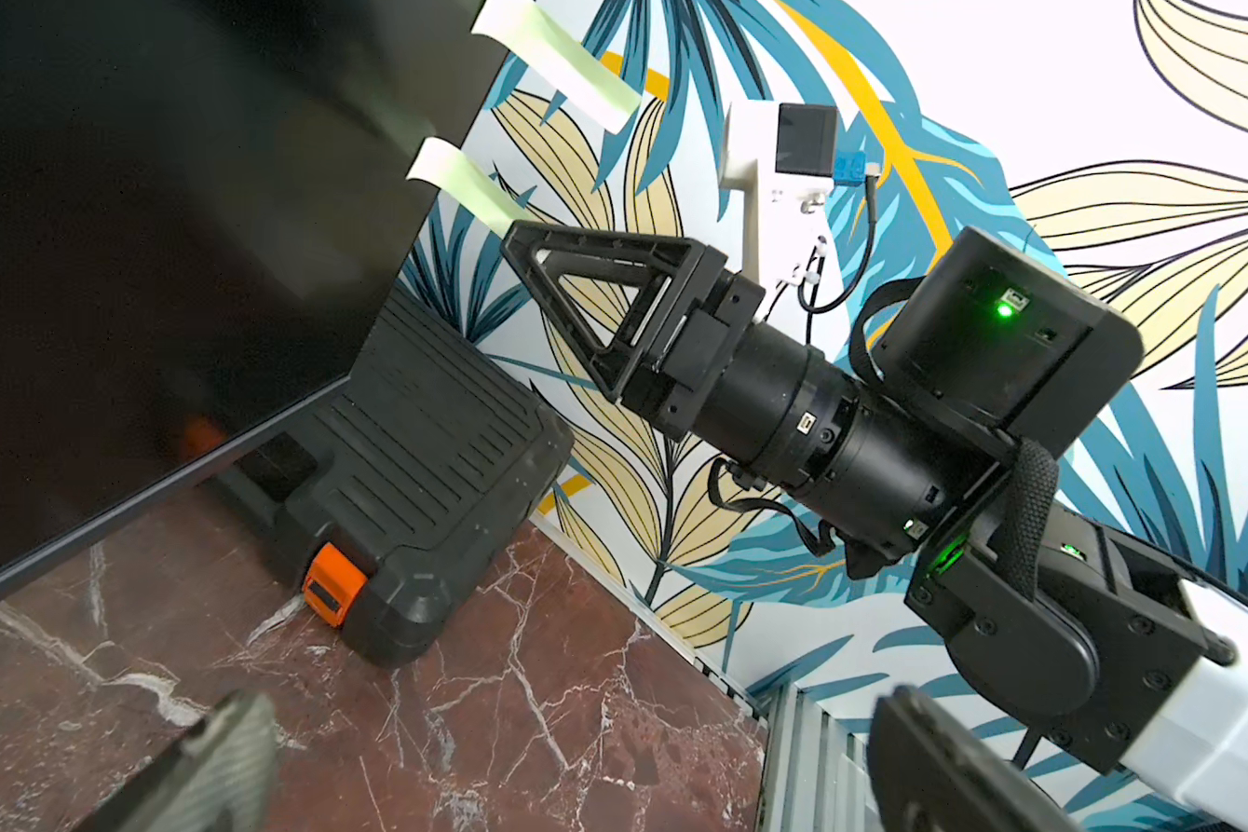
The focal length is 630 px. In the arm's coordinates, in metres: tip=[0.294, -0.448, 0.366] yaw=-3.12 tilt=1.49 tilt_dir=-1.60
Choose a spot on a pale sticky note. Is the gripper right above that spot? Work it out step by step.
Pale sticky note: at (512, 20)
Going straight down, the gripper lands: below the image
Gap right in the image: about -0.051 m
Gap up in the image: about 0.210 m
Image right, in the arm's axes = (cos(yaw), sin(yaw)) = (cos(-3.12), sin(-3.12)) = (-1.000, -0.022)
Image up, in the arm's axes = (-sin(yaw), cos(yaw)) = (0.022, -1.000)
Move = gap right * image right + gap up * image up = -0.051 * (-1.000, -0.022) + 0.210 * (0.022, -1.000) = (0.056, -0.209) m
New position = tip + move = (0.294, -0.448) + (0.056, -0.209) = (0.350, -0.657) m
Distance to move = sqrt(0.056^2 + (-0.209)^2) = 0.216 m
Lined up (within 0.02 m)? 0.216 >= 0.02, so no
